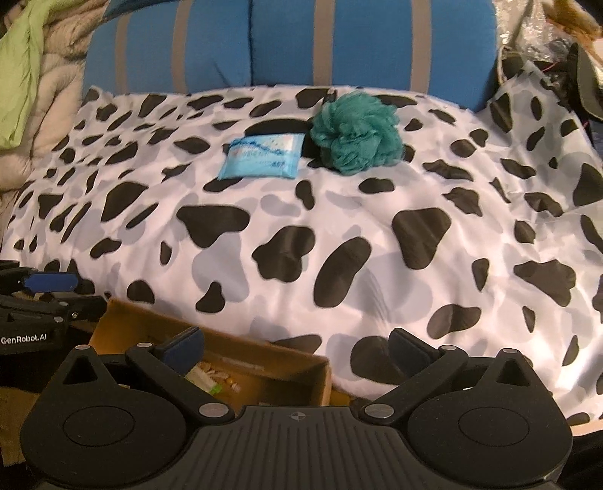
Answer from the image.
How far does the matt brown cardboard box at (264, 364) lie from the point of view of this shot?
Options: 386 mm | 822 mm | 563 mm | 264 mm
264 mm
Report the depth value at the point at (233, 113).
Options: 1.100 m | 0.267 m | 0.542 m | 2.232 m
0.542 m
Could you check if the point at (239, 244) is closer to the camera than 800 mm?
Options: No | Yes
Yes
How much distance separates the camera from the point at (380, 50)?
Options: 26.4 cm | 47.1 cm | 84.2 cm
47.1 cm
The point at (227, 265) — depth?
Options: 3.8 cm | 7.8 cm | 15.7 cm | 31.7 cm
31.7 cm
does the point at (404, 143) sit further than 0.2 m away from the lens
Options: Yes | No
Yes
